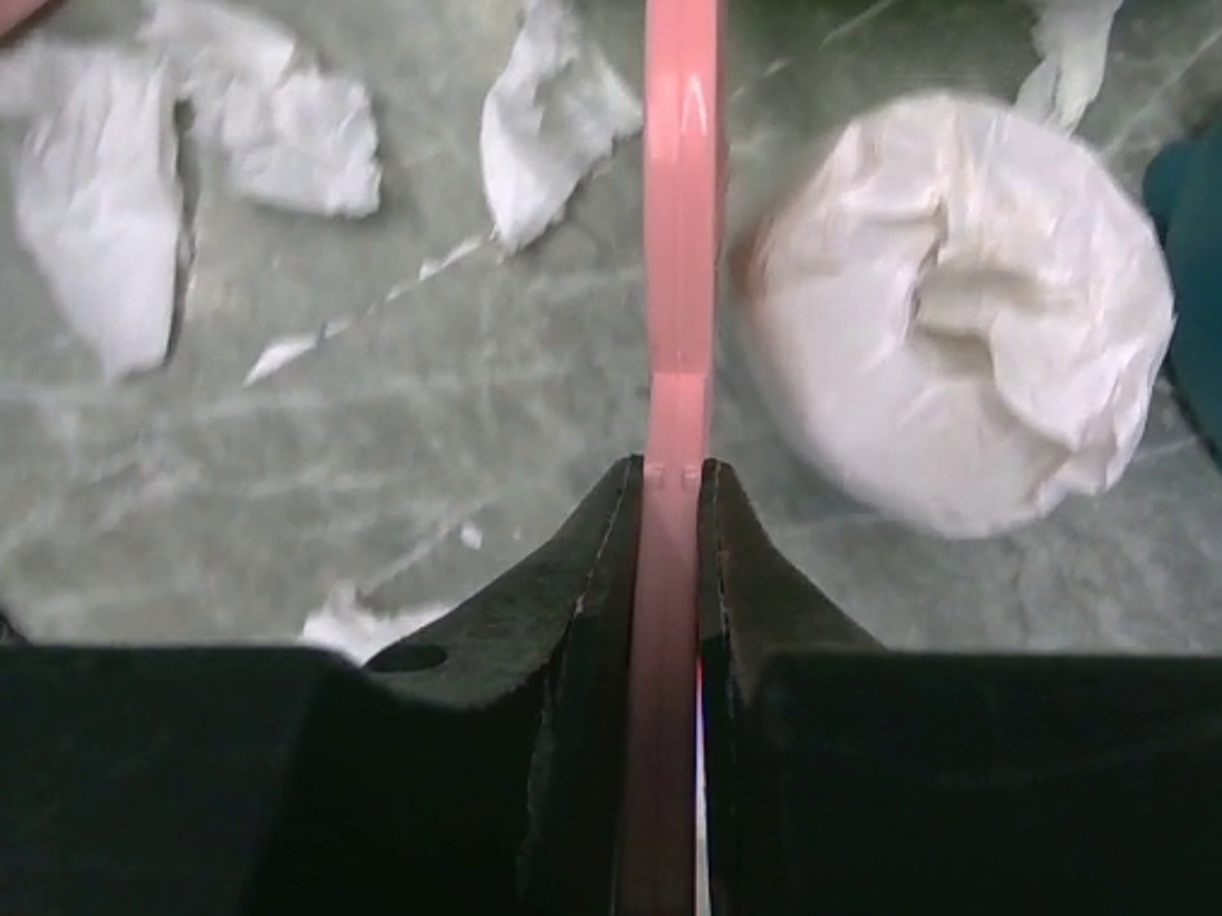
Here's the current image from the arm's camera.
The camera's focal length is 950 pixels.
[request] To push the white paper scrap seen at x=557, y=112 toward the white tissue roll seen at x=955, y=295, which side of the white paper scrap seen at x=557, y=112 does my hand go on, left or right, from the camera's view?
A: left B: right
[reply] A
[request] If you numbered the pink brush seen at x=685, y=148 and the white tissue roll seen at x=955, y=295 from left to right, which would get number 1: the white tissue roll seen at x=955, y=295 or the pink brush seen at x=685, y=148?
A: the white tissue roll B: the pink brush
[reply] B
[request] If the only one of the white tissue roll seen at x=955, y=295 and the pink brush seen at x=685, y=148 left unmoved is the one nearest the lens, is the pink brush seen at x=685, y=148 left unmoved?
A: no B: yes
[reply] B
